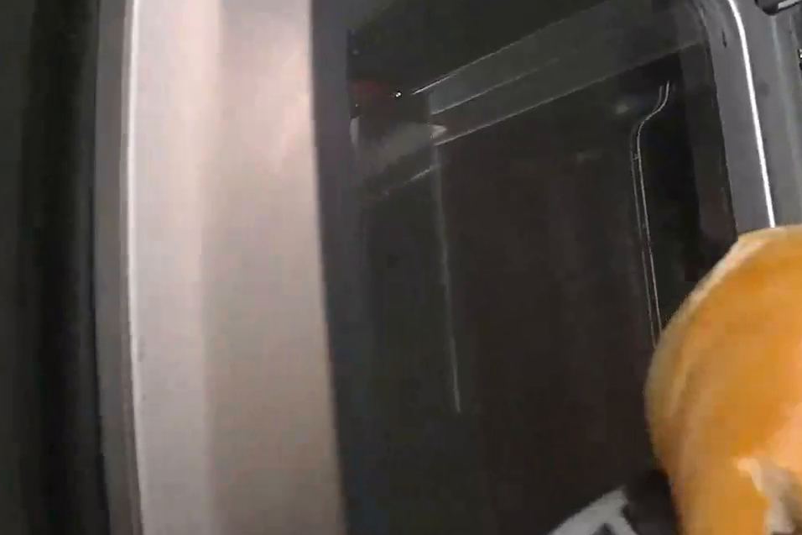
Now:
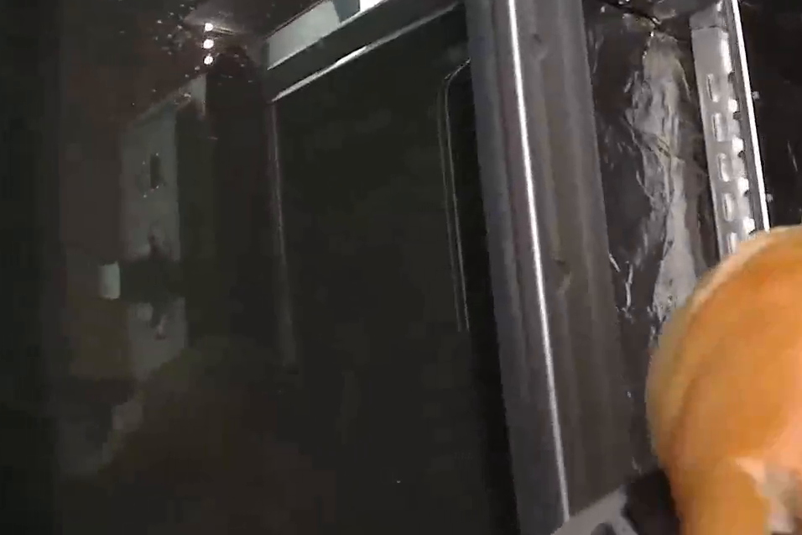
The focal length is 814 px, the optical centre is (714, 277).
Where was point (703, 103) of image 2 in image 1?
out of view
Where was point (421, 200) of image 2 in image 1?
[623, 231]
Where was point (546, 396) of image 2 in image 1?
hidden
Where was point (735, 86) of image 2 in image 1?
out of view
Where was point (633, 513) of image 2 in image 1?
on the gripper
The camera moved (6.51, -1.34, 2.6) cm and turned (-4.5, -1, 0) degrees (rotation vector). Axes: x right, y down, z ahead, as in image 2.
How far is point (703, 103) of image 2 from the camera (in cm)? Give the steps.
Match in image 1: out of view, so can't triangulate
Estimated depth ≈ 28.6 cm
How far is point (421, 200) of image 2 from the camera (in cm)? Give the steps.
Match in image 1: (623, 231)
Lens distortion: small
Corrected for the turn = (623, 231) rotated by (4.5, 1, 0) degrees = (637, 167)
Disparity in x = 637 - 421 = 216 px
Pixels from centre = 637 - 714 = -77 px
Depth = (focal length * move right - pixels from centre * move ahead) / disparity = (814 * 6.51 - (-77) * 2.6) / 216 = (5299.14 - (-200.2)) / 216 = 5499.34 / 216 = 25.5 cm
